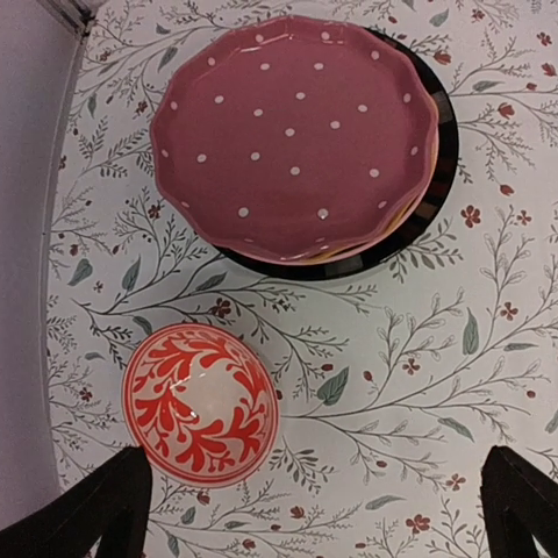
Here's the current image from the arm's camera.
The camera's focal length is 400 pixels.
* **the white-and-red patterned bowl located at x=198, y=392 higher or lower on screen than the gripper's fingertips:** higher
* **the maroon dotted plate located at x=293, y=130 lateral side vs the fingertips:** left
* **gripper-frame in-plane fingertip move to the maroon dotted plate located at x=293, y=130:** left: 2 centimetres and up: 6 centimetres
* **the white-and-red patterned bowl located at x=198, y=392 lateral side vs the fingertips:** left
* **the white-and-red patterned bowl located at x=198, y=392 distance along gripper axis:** 16 centimetres
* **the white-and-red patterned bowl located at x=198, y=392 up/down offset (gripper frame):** down: 12 centimetres
